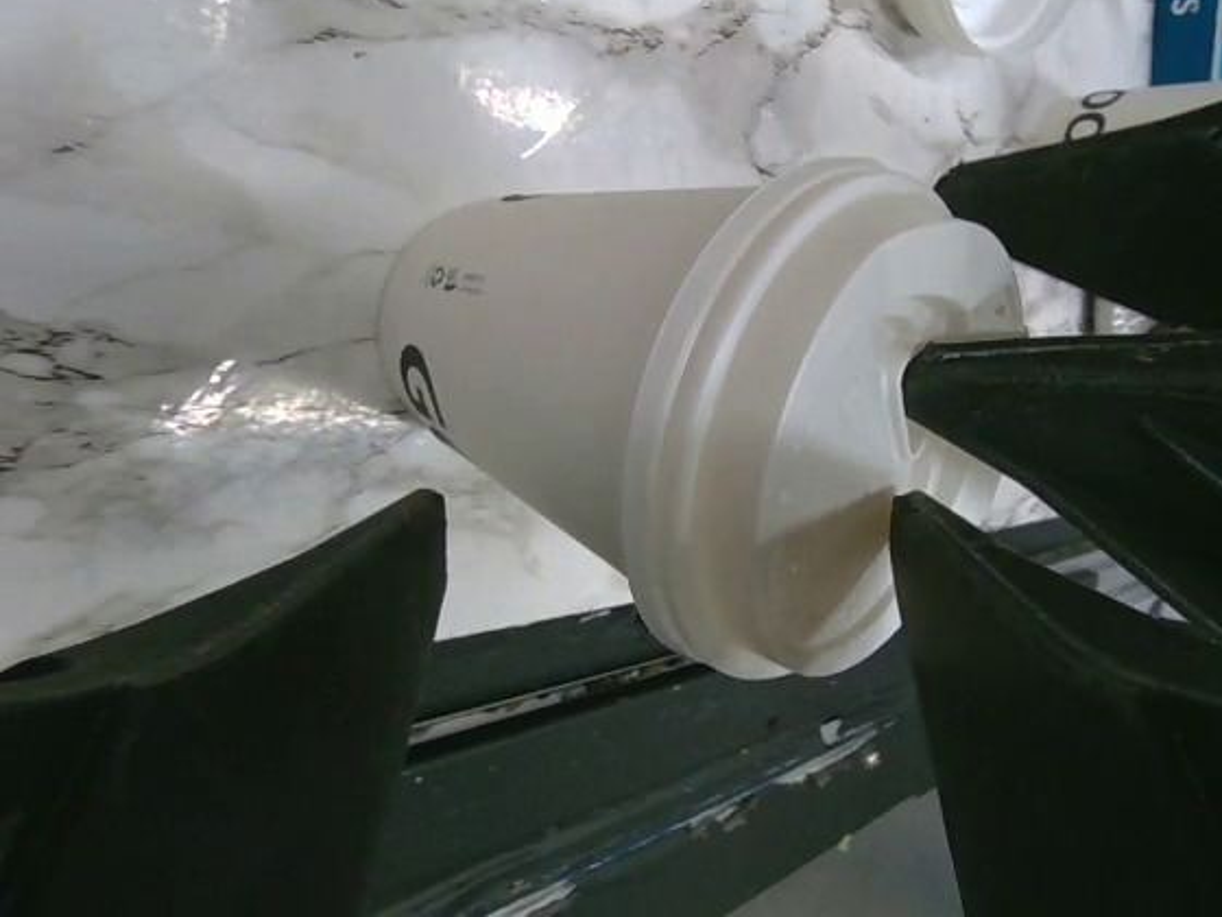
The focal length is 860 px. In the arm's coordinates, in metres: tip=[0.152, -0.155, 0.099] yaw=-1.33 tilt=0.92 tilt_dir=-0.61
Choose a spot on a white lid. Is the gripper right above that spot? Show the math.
White lid: pixel (773, 453)
Where the gripper would land: (667, 511)
Offset right in the picture ~ -0.010 m (measured in the arm's xy plane; from this camera angle, the point appears right of the landing spot)
Offset up in the picture ~ 0.023 m
Picture right, in the arm's axes = (cos(yaw), sin(yaw)) = (cos(-1.33), sin(-1.33)) = (0.238, -0.971)
Picture up, in the arm's axes = (-sin(yaw), cos(yaw)) = (0.971, 0.238)
Move = offset right * picture right + offset up * picture up = -0.010 * (0.238, -0.971) + 0.023 * (0.971, 0.238) = (0.020, 0.015) m
New position = tip + move = (0.152, -0.155) + (0.020, 0.015) = (0.172, -0.140) m
Distance to move = sqrt(0.020**2 + 0.015**2) = 0.025 m
Lined up (within 0.02 m)? 0.025 >= 0.02, so no
